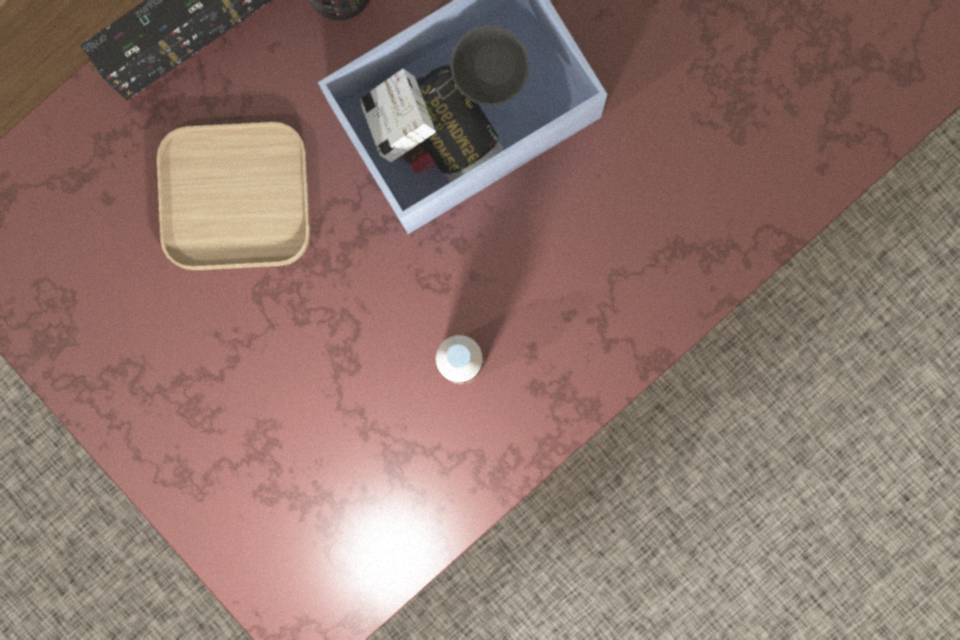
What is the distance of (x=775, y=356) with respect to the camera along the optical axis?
4.16 m

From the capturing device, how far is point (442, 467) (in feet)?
11.04

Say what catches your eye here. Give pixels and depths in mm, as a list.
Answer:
- box (397, 115): 3191 mm
- bottle (459, 359): 3184 mm

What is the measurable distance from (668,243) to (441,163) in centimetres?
33.5

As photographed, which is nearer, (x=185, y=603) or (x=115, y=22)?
(x=115, y=22)

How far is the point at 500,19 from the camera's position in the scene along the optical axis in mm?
3390

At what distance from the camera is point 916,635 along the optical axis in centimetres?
413.7

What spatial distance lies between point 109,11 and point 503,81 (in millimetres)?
924

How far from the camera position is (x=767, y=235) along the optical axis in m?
3.37

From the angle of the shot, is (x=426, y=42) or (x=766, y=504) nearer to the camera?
(x=426, y=42)

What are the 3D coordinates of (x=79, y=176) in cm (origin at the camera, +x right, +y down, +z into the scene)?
(-53.4, -19.1, 339.0)

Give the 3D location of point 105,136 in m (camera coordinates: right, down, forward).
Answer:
(-0.500, -0.245, 3.392)

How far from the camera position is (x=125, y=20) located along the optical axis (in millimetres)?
3208

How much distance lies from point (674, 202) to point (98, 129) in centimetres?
77.4

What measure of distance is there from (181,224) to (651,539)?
1.13 m

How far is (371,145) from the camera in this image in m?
3.38

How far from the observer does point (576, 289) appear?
3.37 m
